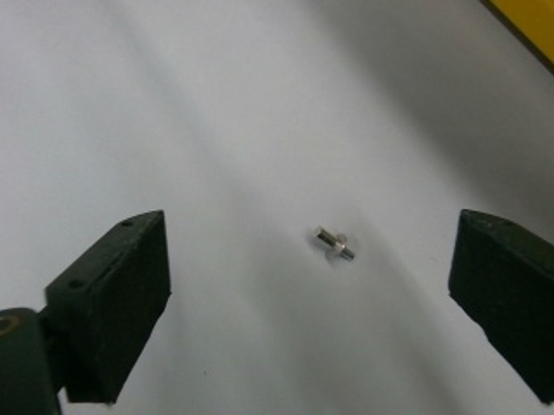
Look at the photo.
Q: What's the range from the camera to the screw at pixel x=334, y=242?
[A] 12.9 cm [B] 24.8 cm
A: A
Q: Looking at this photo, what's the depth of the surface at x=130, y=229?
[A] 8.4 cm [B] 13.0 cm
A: A
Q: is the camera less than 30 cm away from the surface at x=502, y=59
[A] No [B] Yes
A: B
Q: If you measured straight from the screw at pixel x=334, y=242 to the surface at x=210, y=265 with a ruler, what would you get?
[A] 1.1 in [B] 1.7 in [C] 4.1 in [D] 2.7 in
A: B
